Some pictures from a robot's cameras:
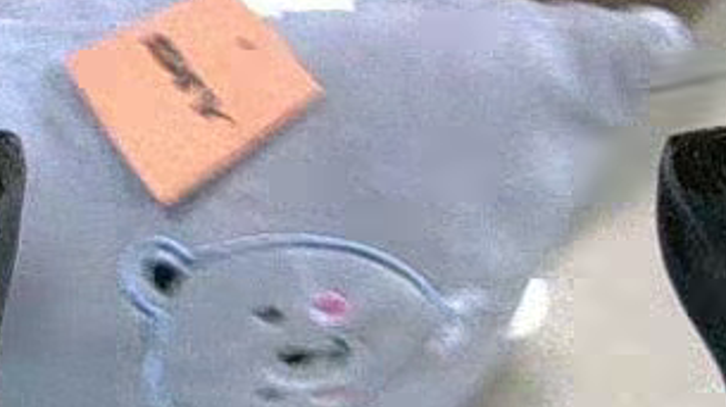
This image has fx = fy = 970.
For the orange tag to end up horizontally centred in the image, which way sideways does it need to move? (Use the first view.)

Right

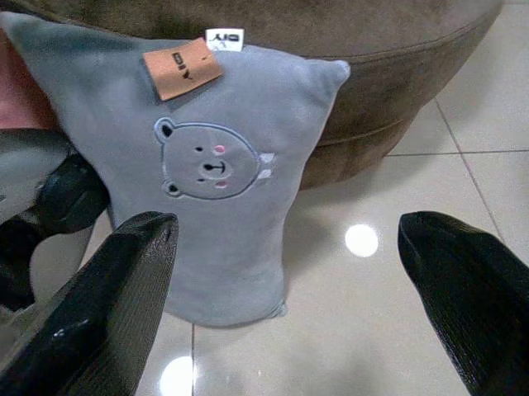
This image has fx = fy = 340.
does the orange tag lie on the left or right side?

Left

